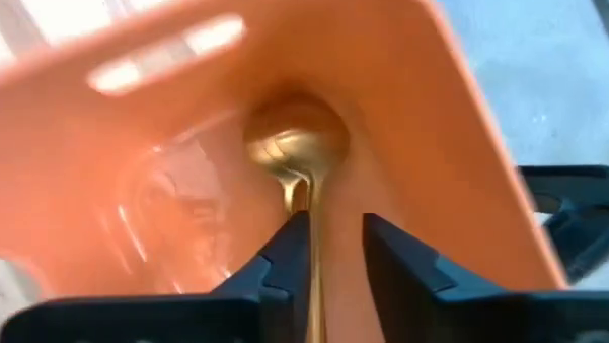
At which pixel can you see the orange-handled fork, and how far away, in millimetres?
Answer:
I don't see any orange-handled fork in this image.
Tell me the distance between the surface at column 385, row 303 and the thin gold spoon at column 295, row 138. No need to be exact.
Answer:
Roughly 75 millimeters.
